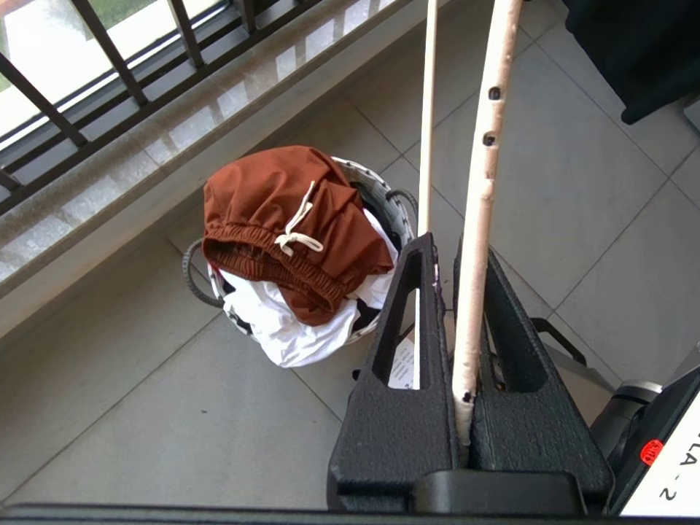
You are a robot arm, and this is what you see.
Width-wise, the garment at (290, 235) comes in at 29.1 cm.
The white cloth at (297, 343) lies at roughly 82.3 cm from the camera.
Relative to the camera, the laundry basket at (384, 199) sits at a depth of 94.2 cm.
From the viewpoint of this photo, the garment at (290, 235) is 74.7 cm away.
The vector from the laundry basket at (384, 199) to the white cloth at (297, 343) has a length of 32.6 cm.
